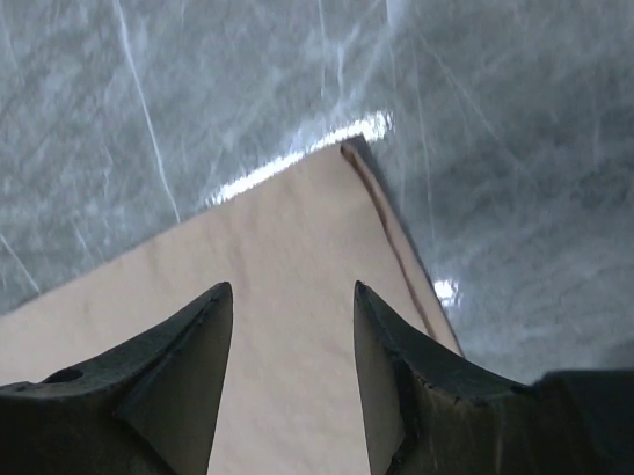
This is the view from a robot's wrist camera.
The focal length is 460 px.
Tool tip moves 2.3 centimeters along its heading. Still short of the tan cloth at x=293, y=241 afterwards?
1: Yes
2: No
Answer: 1
